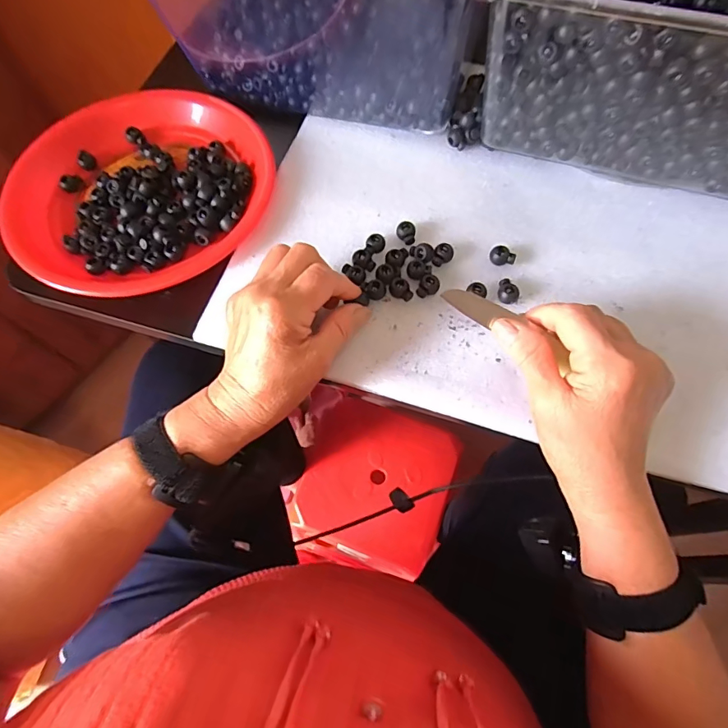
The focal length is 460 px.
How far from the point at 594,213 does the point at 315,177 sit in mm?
246

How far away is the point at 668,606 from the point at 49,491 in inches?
14.86

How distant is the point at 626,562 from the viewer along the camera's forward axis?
0.876 feet

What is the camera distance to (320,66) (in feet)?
1.306

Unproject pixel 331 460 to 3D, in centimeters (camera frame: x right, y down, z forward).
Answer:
(-5.6, 16.7, 79.9)

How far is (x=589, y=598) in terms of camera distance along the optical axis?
0.946 ft

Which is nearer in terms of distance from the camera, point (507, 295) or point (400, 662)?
point (400, 662)

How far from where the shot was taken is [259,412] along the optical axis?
0.299 metres

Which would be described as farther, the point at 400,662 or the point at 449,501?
the point at 449,501

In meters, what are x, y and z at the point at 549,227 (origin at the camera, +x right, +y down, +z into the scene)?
(0.156, -0.116, 0.389)

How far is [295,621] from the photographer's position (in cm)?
27.8

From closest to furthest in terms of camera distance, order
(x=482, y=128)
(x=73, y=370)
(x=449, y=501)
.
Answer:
(x=482, y=128) < (x=449, y=501) < (x=73, y=370)

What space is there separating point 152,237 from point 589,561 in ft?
1.312

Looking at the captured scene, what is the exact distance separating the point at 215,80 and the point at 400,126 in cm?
19.2

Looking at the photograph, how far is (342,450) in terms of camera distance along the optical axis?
803mm

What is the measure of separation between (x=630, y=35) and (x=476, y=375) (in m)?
0.239

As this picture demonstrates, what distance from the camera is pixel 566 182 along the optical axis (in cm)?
41.1

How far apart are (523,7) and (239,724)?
42.4cm

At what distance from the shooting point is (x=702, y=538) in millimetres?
570

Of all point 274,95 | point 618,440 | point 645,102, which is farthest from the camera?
point 274,95

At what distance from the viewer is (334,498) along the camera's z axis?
776 millimetres

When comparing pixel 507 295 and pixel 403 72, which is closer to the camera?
pixel 507 295

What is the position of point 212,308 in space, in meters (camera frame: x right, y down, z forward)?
(-0.121, -0.044, 0.365)
